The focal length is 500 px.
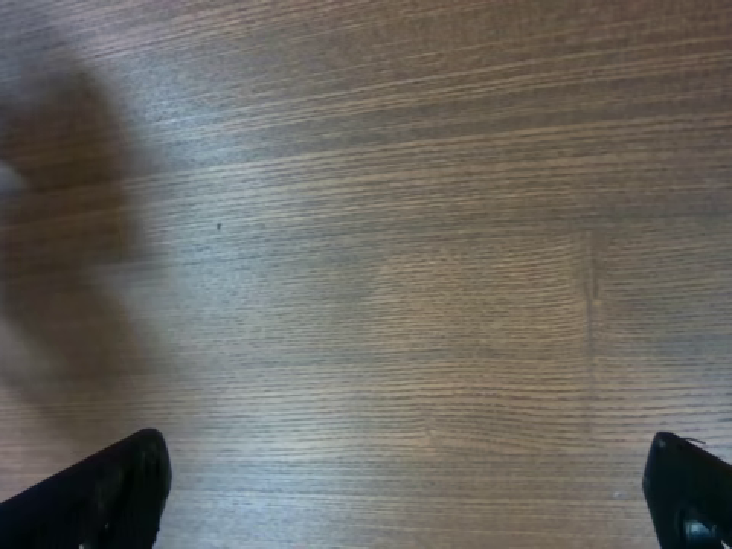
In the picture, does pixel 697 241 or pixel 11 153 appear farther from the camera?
pixel 11 153

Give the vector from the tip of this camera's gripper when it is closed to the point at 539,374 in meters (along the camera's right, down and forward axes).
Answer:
(0.071, 0.011, 0.124)

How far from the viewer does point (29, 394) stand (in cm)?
29.4

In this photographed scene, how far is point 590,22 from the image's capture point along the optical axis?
0.611ft

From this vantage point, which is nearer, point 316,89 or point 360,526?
point 316,89

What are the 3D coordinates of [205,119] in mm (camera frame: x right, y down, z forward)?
(-74, -72, 235)

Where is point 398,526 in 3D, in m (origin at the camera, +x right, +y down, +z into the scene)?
(0.017, 0.129, 0.252)

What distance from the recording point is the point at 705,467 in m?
0.07

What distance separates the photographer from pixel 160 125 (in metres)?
0.24

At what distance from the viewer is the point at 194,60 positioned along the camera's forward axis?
0.755 ft

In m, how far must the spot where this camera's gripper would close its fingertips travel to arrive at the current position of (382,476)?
0.17

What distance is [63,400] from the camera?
289 millimetres

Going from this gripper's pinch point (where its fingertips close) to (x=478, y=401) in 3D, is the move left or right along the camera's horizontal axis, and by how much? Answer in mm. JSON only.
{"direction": "right", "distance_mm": 45}

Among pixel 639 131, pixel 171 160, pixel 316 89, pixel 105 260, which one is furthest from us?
pixel 105 260

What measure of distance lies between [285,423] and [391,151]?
145 mm

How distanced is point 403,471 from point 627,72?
0.21 meters

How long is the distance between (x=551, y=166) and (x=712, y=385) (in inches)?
4.63

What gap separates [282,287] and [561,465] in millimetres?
157

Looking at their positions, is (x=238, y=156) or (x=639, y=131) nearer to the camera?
(x=639, y=131)

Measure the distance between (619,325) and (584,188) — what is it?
0.202 feet

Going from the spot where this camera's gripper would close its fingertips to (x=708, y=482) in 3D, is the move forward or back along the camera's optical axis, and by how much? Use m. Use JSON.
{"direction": "back", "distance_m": 0.023}

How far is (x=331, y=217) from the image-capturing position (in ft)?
0.75

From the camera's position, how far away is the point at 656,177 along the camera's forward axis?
0.19 meters

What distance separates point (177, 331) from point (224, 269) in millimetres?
44

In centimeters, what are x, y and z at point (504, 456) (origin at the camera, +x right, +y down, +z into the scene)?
(6.6, 8.7, 23.1)

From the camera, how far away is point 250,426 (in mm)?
262

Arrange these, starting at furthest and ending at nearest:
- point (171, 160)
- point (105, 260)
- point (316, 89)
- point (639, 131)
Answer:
point (105, 260)
point (171, 160)
point (316, 89)
point (639, 131)
